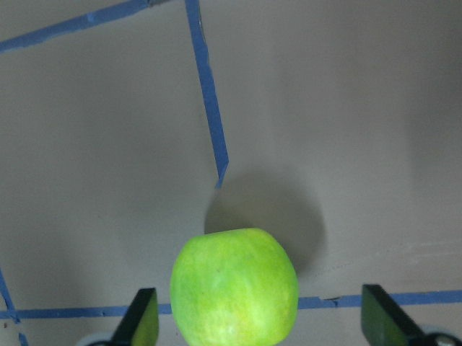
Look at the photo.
How far apart sideways are the gripper tips and the green apple at (234, 285), and in what direction? No need to be exact. Tell me briefly.
It's 1 cm left.
Is the green apple at (234, 285) still farther away than 6 cm along the line the tool tip is pointing?
No.
